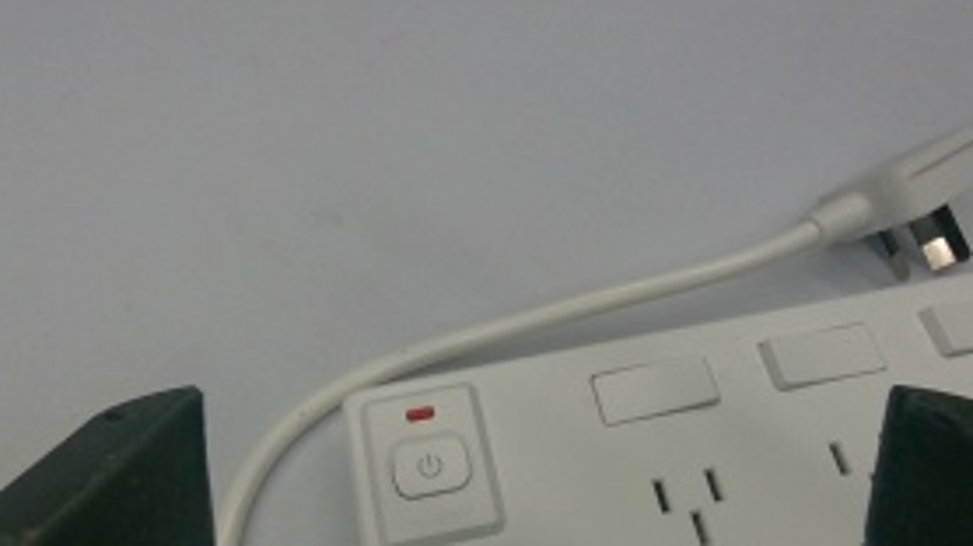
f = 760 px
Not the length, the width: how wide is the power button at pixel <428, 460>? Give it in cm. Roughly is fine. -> 2 centimeters.
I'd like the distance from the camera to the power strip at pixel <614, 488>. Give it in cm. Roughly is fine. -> 18 centimeters.
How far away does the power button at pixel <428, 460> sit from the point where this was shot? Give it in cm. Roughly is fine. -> 18 centimeters.
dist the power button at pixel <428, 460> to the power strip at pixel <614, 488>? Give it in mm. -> 44 millimeters.
